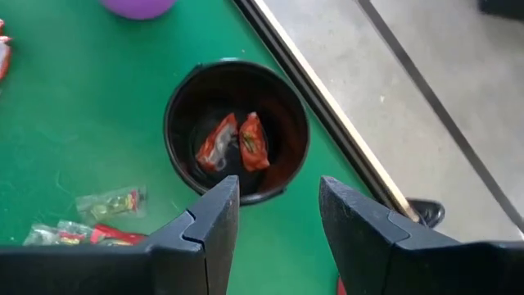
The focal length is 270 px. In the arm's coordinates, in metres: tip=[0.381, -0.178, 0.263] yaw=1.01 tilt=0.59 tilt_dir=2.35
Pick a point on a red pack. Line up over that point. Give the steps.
Red pack: at (254, 151)
Where the gripper would land: (248, 198)
Error right in the picture: about 0.017 m
Error up in the picture: about 0.065 m
Picture right, in the arm's axes = (cos(yaw), sin(yaw)) = (cos(1.01), sin(1.01)) = (0.532, 0.847)
Picture up, in the arm's axes = (-sin(yaw), cos(yaw)) = (-0.847, 0.532)
Move = error right * picture right + error up * picture up = 0.017 * (0.532, 0.847) + 0.065 * (-0.847, 0.532) = (-0.046, 0.049) m
Target = tip + move = (0.381, -0.178) + (-0.046, 0.049) = (0.335, -0.129) m
Length of the move = sqrt((-0.046)^2 + 0.049^2) = 0.067 m
Lined up already (within 0.02 m)? 0.067 >= 0.02, so no
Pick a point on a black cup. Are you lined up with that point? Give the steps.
Black cup: at (228, 86)
Where the gripper would land: (248, 198)
Error right in the picture: about -0.021 m
Error up in the picture: about 0.132 m
Picture right, in the arm's axes = (cos(yaw), sin(yaw)) = (cos(1.01), sin(1.01)) = (0.532, 0.847)
Picture up, in the arm's axes = (-sin(yaw), cos(yaw)) = (-0.847, 0.532)
Move = error right * picture right + error up * picture up = -0.021 * (0.532, 0.847) + 0.132 * (-0.847, 0.532) = (-0.123, 0.052) m
Target = tip + move = (0.381, -0.178) + (-0.123, 0.052) = (0.258, -0.126) m
Length of the move = sqrt((-0.123)^2 + 0.052^2) = 0.134 m
Lined up (within 0.02 m)? 0.134 >= 0.02, so no
